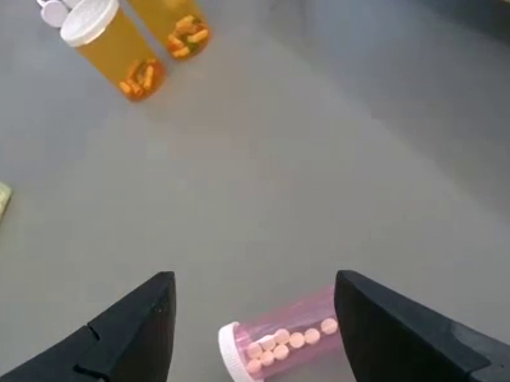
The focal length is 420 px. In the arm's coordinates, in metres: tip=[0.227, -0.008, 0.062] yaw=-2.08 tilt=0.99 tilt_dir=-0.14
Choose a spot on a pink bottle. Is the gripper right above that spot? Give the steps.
Pink bottle: at (281, 339)
Spot straight below the gripper: (348, 358)
Error right in the picture ≈ -0.022 m
Error up in the picture ≈ 0.007 m
Picture right, in the arm's axes = (cos(yaw), sin(yaw)) = (cos(-2.08), sin(-2.08)) = (-0.487, -0.873)
Picture up, in the arm's axes = (-sin(yaw), cos(yaw)) = (0.873, -0.487)
Move = error right × picture right + error up × picture up = -0.022 × (-0.487, -0.873) + 0.007 × (0.873, -0.487) = (0.017, 0.016) m
Goal = tip + move = (0.227, -0.008) + (0.017, 0.016) = (0.244, 0.008) m
Length of the move = √(0.017² + 0.016²) = 0.023 m
Lined up (within 0.02 m)? 0.023 ≥ 0.02, so no
